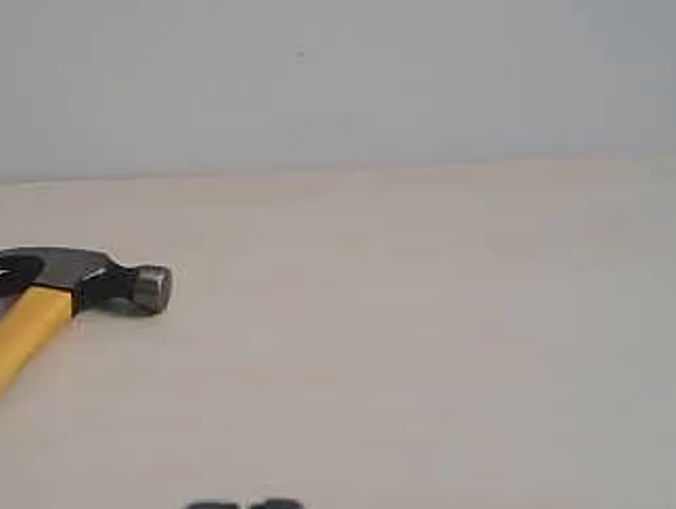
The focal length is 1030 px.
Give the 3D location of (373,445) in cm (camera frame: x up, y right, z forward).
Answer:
(-8.1, 1.5, 44.0)

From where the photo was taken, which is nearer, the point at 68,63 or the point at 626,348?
the point at 626,348

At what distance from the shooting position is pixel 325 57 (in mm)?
681

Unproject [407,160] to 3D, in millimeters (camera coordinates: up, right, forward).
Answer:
(65, 47, 726)

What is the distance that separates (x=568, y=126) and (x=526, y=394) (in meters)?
0.30

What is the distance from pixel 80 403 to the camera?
458 millimetres

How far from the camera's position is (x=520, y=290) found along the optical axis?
22.37 inches

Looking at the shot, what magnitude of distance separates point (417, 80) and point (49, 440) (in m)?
0.37

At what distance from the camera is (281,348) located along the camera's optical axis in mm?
506

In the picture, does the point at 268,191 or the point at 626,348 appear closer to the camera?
the point at 626,348

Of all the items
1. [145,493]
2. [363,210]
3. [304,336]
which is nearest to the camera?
[145,493]

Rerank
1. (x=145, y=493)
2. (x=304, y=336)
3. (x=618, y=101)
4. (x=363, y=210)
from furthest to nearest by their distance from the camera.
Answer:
1. (x=618, y=101)
2. (x=363, y=210)
3. (x=304, y=336)
4. (x=145, y=493)

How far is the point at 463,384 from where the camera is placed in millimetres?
485

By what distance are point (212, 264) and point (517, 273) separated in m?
0.17

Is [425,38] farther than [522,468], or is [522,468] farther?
[425,38]

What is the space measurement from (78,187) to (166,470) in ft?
1.00

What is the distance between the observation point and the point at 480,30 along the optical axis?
2.261ft

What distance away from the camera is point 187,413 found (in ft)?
1.49

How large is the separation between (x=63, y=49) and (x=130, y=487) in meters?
0.34

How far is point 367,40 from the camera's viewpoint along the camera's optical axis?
0.68 metres

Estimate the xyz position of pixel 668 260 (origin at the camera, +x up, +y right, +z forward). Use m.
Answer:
(-0.004, 0.184, 0.604)

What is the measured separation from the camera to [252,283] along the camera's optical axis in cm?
56.3

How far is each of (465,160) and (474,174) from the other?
1.13 inches
